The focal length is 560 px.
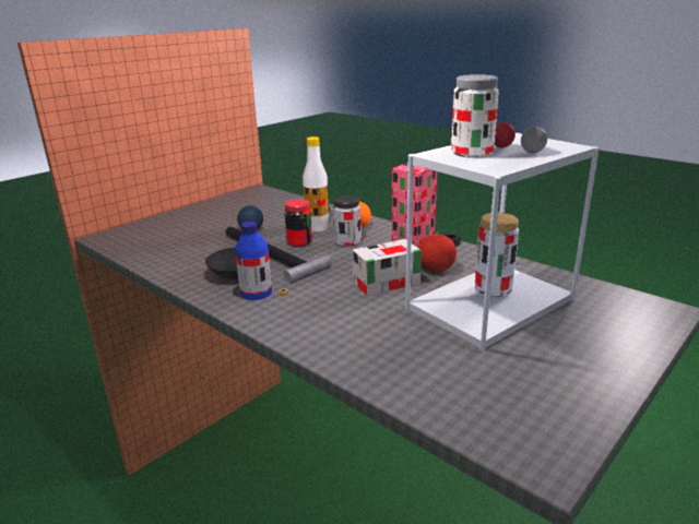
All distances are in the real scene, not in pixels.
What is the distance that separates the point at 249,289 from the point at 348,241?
1.043 ft

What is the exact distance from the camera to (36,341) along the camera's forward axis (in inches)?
97.53

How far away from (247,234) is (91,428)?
1.290 m

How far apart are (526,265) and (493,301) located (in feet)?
0.716

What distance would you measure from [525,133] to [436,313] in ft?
1.128

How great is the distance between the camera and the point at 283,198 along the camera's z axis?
5.547 ft

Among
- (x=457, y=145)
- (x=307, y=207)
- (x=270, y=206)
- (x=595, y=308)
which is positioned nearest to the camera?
(x=457, y=145)

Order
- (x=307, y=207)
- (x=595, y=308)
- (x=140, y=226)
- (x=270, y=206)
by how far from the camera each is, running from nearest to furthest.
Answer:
(x=595, y=308) < (x=307, y=207) < (x=140, y=226) < (x=270, y=206)

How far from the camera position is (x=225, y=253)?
1.258m

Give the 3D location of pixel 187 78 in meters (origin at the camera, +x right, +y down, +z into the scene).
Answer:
(-0.443, -0.503, 1.541)

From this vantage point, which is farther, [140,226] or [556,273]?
[140,226]

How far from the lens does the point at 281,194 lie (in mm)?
1720

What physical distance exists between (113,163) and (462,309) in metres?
0.979

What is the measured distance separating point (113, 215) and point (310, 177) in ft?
1.794

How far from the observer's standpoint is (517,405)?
806 millimetres

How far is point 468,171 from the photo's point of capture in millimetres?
855

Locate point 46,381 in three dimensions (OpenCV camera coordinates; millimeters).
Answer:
(-1185, 468, 2206)

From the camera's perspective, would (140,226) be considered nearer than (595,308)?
No

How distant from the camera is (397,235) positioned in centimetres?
128.9

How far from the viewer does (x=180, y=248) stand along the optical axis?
53.53 inches

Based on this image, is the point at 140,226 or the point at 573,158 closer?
the point at 573,158

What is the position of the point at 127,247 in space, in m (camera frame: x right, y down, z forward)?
(-0.541, -0.036, 1.374)

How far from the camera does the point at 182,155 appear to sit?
5.233 ft
